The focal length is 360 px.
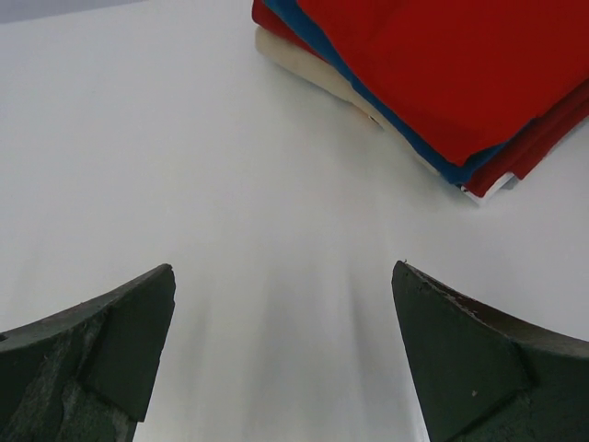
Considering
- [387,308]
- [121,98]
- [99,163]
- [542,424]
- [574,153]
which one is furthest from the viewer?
[121,98]

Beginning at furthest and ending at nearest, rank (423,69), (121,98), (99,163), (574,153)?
(121,98) → (99,163) → (574,153) → (423,69)

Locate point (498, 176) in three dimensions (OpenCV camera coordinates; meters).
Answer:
(0.127, -0.030, 0.223)

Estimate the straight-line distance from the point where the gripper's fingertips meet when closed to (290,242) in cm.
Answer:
11.3

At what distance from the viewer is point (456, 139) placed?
0.20m

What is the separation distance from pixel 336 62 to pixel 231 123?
121mm

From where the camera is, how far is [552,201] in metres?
0.25

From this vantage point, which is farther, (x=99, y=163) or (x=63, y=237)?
(x=99, y=163)

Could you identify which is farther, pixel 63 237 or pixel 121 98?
pixel 121 98

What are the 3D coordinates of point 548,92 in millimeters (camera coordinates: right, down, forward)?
(137, -71, 192)

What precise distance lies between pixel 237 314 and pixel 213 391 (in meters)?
0.05

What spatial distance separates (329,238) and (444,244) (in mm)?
78

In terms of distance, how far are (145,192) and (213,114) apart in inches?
3.83

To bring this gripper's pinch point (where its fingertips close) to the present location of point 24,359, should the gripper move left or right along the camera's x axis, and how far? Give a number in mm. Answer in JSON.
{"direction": "left", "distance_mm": 44}

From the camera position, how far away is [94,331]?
0.09 m

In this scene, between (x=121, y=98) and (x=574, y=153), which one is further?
(x=121, y=98)

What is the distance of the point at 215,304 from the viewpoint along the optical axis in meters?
0.25

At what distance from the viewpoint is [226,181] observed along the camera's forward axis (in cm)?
29.7

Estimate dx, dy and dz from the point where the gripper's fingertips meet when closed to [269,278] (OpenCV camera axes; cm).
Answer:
(-1.4, 1.8, 10.1)

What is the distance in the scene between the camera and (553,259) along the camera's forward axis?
0.23 metres

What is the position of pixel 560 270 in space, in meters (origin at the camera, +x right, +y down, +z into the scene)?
(0.168, 0.029, 0.226)

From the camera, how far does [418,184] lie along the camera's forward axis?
270mm

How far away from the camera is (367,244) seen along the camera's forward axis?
252mm

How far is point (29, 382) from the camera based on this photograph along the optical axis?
0.211 feet

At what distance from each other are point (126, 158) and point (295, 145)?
15.6cm

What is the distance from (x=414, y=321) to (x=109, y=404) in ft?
0.32

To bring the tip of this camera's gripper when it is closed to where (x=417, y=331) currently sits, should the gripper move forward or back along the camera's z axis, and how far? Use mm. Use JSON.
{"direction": "back", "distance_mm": 27}
